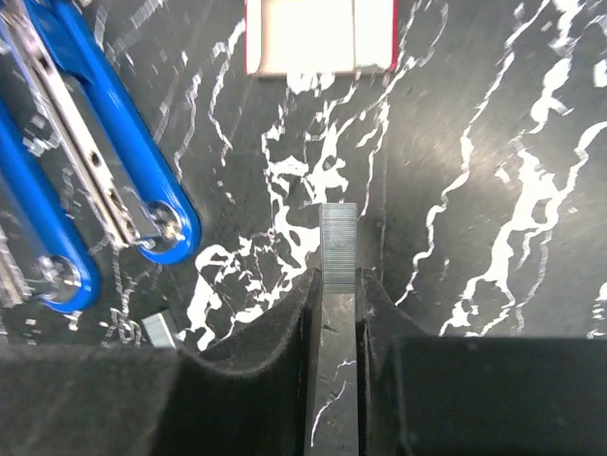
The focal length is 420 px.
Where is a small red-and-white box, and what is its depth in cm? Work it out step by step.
Pixel: (318, 31)
Edge pixels: (245, 32), (396, 32)
Apparent span = 396 - 245 = 151 px
True span: about 7.4 cm
Distance = focal length * true span / apparent span = 420 * 7.4 / 151 = 20.6 cm
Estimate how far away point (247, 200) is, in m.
0.23
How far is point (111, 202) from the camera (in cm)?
20.5
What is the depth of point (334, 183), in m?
0.22
